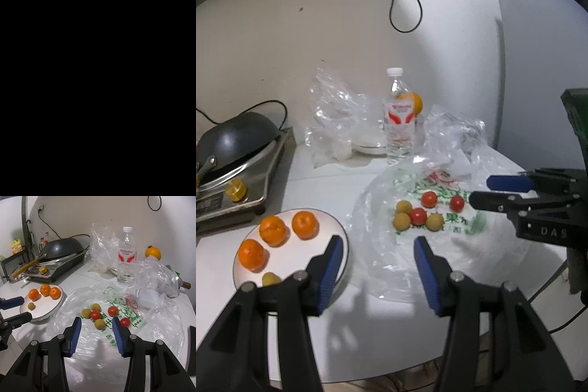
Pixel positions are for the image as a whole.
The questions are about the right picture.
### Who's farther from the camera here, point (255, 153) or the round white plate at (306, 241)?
point (255, 153)

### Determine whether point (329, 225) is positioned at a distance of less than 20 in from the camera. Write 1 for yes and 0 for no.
1

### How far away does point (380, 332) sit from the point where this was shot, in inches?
6 in

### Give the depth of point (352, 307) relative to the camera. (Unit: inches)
7 in

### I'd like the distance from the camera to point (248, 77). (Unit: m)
0.40 m

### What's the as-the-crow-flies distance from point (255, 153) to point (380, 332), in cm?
44 cm

